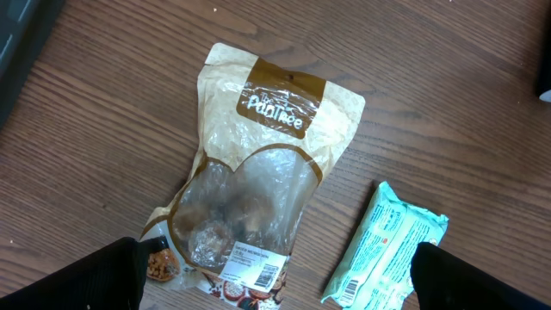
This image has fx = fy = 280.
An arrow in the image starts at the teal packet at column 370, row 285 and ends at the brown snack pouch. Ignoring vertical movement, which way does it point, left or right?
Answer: Left
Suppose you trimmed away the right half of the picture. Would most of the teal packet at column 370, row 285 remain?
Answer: No
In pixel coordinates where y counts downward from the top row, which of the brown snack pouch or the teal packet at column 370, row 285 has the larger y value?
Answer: The teal packet
